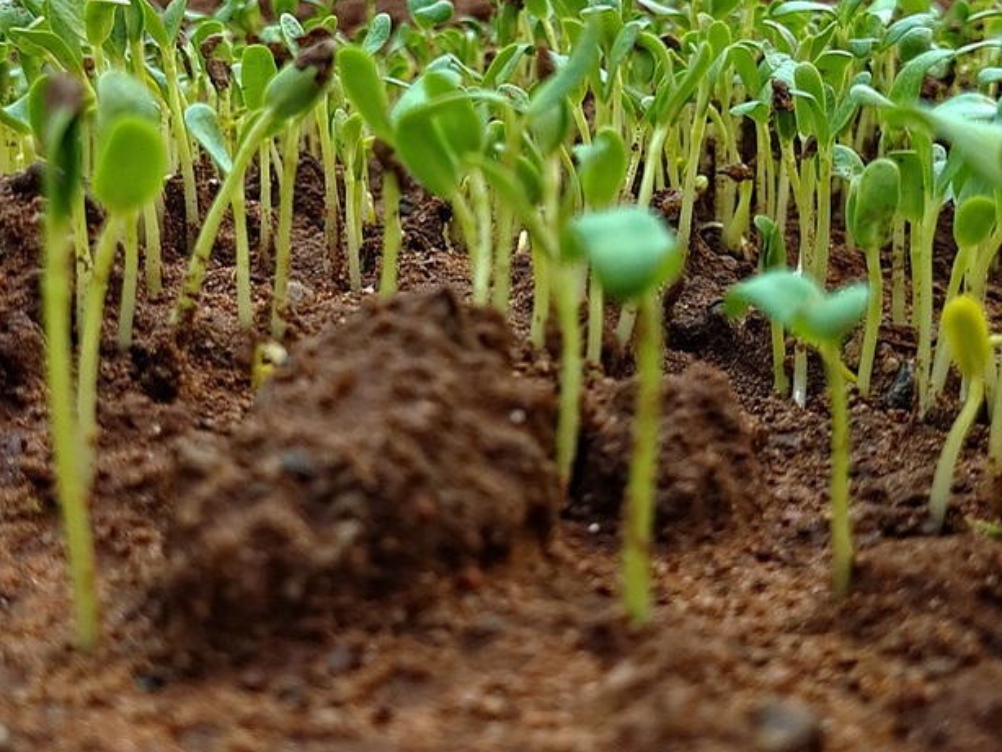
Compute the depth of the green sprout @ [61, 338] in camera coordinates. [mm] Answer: about 205 mm
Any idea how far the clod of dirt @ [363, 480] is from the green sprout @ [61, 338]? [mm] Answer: about 35 mm
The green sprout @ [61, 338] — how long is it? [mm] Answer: about 60 mm
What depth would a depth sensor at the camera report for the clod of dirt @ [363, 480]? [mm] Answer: about 209 mm
